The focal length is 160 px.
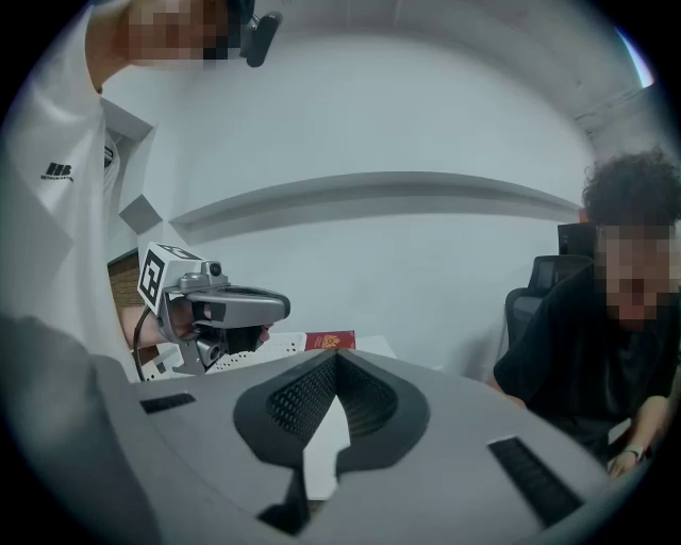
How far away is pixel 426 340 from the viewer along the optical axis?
820 millimetres

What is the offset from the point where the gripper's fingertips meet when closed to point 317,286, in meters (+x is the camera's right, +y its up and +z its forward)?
(-0.105, -0.023, 0.698)

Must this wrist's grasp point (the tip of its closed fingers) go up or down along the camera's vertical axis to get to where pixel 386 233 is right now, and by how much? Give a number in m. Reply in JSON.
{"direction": "up", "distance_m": 0.240}

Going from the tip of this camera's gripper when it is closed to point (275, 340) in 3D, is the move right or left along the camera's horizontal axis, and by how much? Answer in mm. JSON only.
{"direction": "left", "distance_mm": 157}

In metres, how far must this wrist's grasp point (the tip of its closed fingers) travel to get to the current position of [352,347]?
0.526

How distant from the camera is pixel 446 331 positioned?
0.810m

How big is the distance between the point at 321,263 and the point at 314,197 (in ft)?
1.092

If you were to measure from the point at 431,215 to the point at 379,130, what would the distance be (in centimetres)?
48.3

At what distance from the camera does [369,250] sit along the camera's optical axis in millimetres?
769

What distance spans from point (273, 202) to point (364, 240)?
1.651 feet

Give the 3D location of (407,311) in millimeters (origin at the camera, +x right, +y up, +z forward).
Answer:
(355, -209, 798)

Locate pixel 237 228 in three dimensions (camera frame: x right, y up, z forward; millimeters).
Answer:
(-564, 241, 787)

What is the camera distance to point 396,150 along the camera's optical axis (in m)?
0.578

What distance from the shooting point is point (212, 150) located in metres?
0.605

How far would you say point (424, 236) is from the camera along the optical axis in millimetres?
750

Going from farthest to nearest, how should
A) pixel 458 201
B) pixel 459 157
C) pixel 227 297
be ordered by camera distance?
pixel 458 201 → pixel 459 157 → pixel 227 297

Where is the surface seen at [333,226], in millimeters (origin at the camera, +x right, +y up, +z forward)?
(-30, 222, 764)

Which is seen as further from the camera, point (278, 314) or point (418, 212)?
point (418, 212)

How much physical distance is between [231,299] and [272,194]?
72.6 cm

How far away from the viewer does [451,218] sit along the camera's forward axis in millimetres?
734

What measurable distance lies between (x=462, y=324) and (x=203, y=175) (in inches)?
66.08

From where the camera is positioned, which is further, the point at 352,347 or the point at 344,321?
the point at 344,321

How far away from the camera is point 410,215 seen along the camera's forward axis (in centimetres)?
74.3

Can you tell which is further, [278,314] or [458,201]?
[458,201]

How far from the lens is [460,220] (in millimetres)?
733

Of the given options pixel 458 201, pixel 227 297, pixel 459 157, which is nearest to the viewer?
pixel 227 297

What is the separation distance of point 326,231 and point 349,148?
391mm
